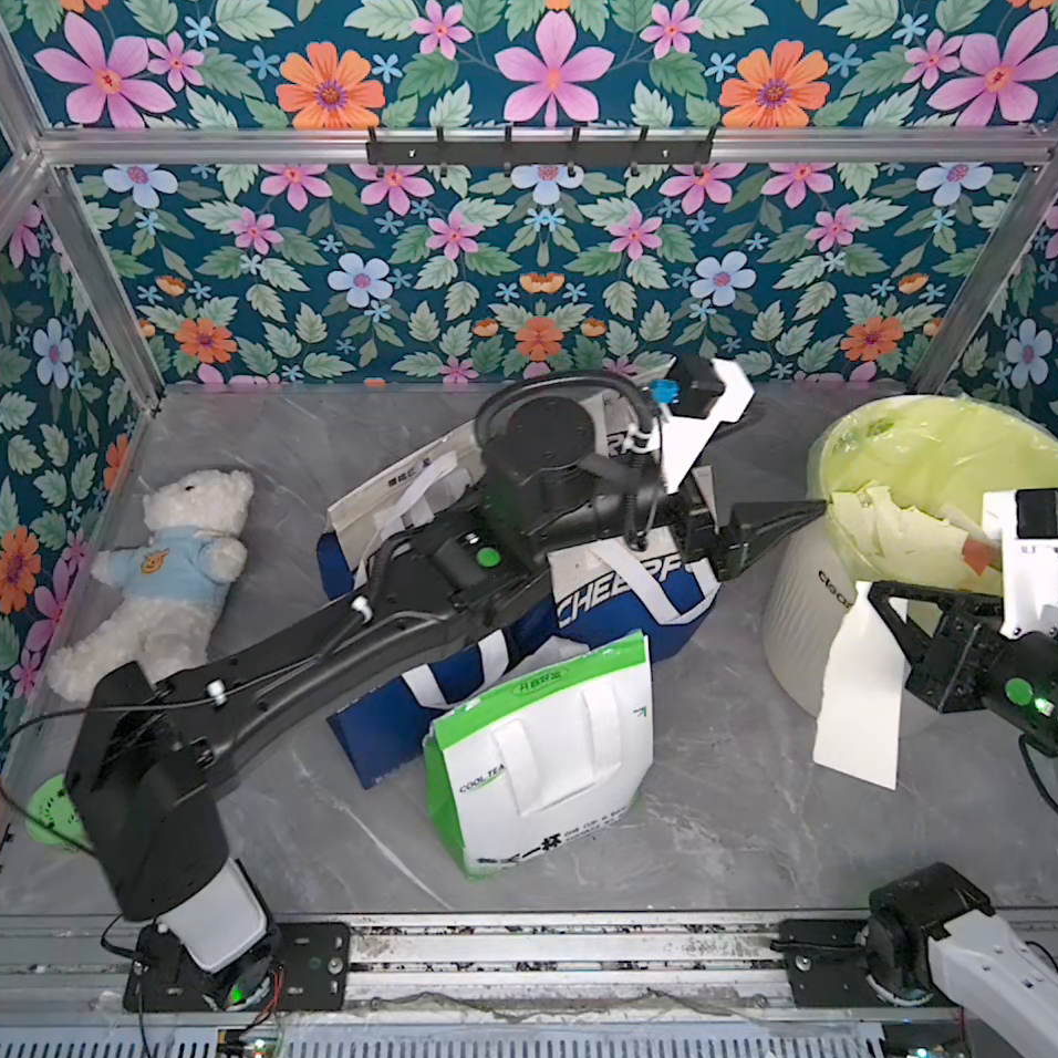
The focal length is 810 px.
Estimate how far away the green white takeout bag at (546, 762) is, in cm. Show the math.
Endpoints: (439, 806), (654, 718)
Real size ~ 20.6 cm
Size in pixels = sqrt((654 - 439)**2 + (806 - 718)**2) = 232 px
Distance = focal length * real size / size in pixels = 810 * 20.6 / 232 = 71.9 cm
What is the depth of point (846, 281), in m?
1.12
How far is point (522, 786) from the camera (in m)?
0.70
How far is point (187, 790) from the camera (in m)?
0.41
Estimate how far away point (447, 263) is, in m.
1.10
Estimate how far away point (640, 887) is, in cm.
80.5
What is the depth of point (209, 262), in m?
1.10
